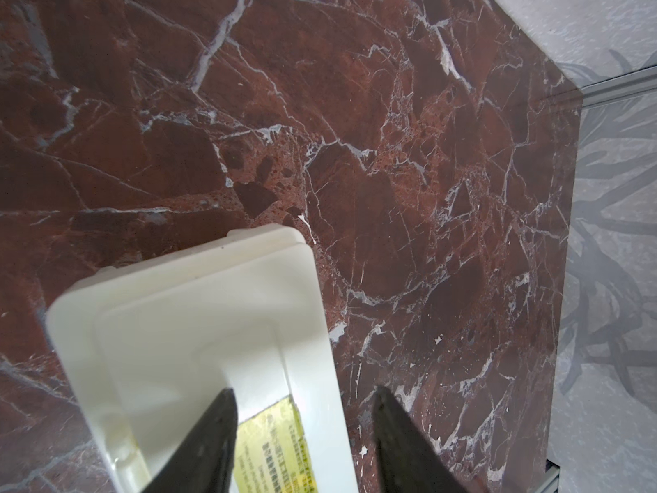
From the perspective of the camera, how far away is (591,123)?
2.065 ft

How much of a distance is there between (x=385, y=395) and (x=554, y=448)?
0.821 meters

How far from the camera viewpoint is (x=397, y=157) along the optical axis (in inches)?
11.03

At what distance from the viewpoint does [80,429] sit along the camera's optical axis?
0.141 meters

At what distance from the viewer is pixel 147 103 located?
0.151 metres

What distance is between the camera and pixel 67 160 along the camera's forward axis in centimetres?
13.1

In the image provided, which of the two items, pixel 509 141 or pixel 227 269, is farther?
pixel 509 141

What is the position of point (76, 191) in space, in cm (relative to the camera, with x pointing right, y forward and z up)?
(-13.4, 13.4, 2.7)

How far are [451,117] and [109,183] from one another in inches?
13.18

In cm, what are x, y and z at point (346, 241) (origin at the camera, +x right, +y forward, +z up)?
(1.4, 24.8, 0.4)

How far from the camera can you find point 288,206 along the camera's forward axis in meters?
0.211

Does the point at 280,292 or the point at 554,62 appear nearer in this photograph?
the point at 280,292

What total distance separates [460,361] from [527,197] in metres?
0.266

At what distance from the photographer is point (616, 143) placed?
0.601 m

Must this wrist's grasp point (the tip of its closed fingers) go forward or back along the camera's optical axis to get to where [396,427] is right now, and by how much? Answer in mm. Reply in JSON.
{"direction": "back", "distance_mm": 19}

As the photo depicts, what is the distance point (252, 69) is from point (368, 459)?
0.343m

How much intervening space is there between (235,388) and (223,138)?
0.146 meters

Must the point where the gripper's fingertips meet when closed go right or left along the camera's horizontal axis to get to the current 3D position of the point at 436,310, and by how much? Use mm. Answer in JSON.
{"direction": "right", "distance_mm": 132}

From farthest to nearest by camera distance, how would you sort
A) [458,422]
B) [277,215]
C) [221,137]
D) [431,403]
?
[458,422] → [431,403] → [277,215] → [221,137]

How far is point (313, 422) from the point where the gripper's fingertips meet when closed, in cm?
3.4

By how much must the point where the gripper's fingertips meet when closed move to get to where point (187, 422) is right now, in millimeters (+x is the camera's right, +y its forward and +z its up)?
(-40, -5, -6)

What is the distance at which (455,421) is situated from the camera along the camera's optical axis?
1.245 ft

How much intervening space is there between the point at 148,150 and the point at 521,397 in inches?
24.66

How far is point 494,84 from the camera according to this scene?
37.9 cm

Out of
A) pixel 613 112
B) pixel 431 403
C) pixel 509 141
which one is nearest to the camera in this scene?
pixel 431 403

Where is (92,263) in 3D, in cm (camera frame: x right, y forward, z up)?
(-13.0, 14.0, -0.9)

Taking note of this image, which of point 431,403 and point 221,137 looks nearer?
point 221,137
